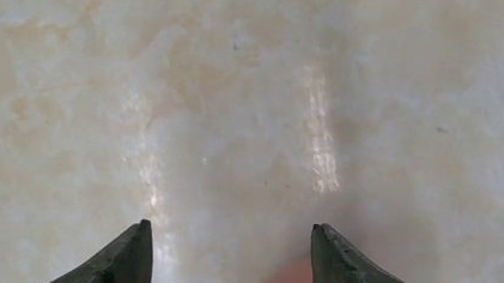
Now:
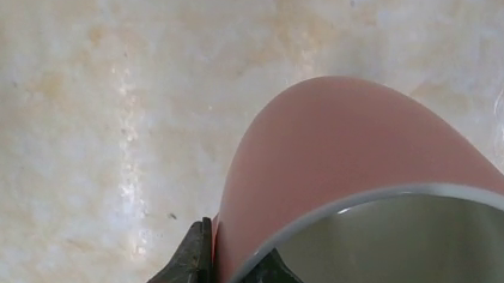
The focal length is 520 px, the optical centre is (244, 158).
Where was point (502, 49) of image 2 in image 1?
[379, 73]
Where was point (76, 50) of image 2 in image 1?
[5, 123]
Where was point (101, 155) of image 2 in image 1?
[39, 218]
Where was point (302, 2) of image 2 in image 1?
[191, 53]
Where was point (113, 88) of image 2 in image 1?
[41, 154]
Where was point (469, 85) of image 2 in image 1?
[355, 111]
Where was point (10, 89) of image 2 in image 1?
out of view
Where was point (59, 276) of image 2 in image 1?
out of view
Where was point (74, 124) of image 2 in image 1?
[13, 191]
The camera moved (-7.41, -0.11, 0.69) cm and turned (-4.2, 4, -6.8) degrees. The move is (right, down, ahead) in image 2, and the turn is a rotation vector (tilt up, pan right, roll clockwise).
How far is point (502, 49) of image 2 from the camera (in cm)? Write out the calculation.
Match in image 1: (379, 73)
Lens distortion: small
Without the rotation = (379, 73) rotated by (4.2, -4, 6.8) degrees = (354, 50)
Parallax in x = 354 - 502 = -148 px
Pixels from centre = 354 - 244 = 110 px
Depth = (focal length * move right - pixels from centre * move ahead) / parallax = (520 * (-7.41) - 110 * 0.69) / (-148) = (-3853.2 - 75.9) / (-148) = -3929.1 / (-148) = 26.5 cm
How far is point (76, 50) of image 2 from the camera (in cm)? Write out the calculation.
Match in image 1: (5, 123)
Lens distortion: small
Without the rotation = (5, 123) rotated by (4.2, -4, 6.8) degrees = (-35, 51)
Parallax in x = -35 - 76 = -111 px
Pixels from centre = -35 - 244 = -279 px
Depth = (focal length * move right - pixels from centre * move ahead) / parallax = (520 * (-7.41) - (-279) * 0.69) / (-111) = (-3853.2 - (-192.51)) / (-111) = -3660.69 / (-111) = 33.0 cm
